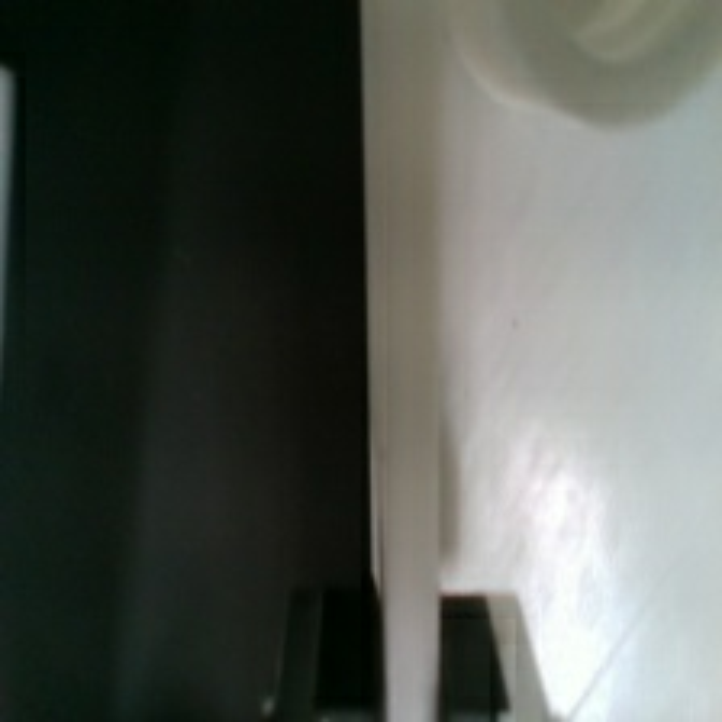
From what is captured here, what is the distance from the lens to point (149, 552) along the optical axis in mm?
117

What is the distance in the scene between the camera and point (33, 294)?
10.6 centimetres

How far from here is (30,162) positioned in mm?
102

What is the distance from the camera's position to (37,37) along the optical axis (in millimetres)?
98

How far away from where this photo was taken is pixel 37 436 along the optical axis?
0.366ft

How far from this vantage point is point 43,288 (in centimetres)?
10.6

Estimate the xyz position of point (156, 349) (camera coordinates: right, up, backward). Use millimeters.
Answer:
(-45, 1, -110)

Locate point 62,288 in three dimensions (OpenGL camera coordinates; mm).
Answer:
(-63, 8, -107)

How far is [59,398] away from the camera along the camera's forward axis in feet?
0.36

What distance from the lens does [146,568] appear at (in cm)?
11.8

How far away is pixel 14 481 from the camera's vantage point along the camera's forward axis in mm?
113

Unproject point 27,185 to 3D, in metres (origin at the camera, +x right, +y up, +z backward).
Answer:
(-0.068, 0.019, -0.103)
